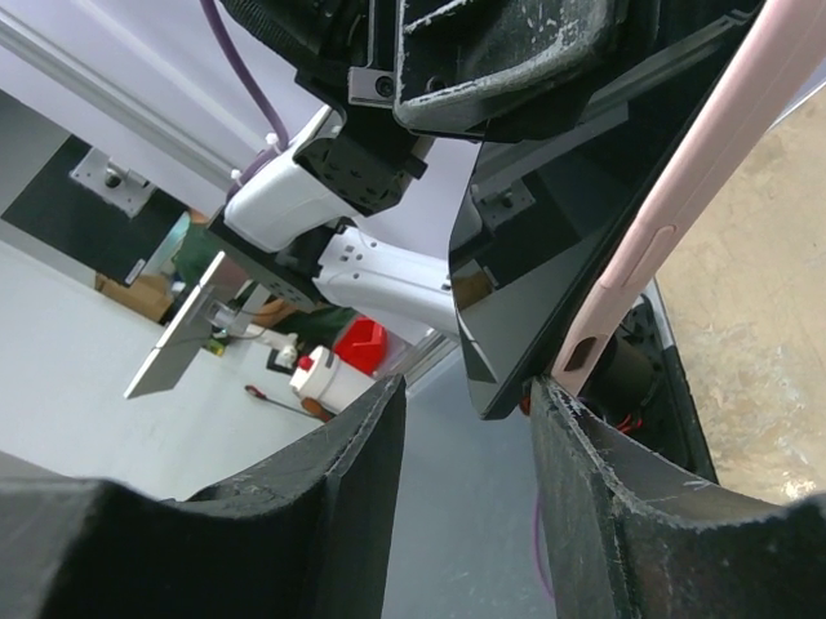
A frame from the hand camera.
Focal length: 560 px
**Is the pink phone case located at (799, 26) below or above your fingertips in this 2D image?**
above

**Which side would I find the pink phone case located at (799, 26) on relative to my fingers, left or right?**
right

